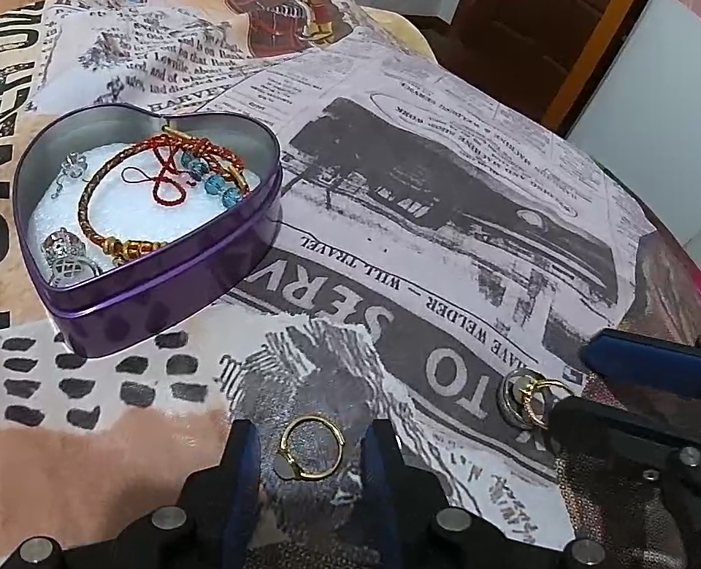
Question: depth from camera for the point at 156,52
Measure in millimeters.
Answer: 221 millimeters.

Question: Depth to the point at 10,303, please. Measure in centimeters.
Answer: 12.7 centimeters.

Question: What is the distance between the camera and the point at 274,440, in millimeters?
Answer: 120 millimeters.

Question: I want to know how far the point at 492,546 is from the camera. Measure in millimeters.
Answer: 66 millimeters.

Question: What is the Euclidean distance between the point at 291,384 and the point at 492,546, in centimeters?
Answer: 7.9 centimeters.

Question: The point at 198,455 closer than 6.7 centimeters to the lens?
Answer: Nope.

